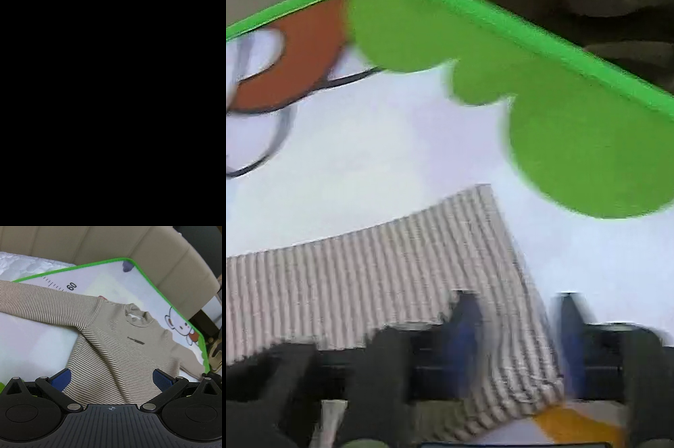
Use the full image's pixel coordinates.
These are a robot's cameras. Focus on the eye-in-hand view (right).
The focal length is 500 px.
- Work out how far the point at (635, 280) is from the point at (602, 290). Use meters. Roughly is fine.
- 0.01 m
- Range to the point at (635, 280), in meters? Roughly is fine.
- 0.14 m
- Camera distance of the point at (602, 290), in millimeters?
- 142 mm
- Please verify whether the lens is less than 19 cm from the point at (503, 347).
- yes
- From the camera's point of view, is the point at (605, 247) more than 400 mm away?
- no
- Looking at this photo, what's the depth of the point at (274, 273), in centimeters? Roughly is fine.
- 16 cm
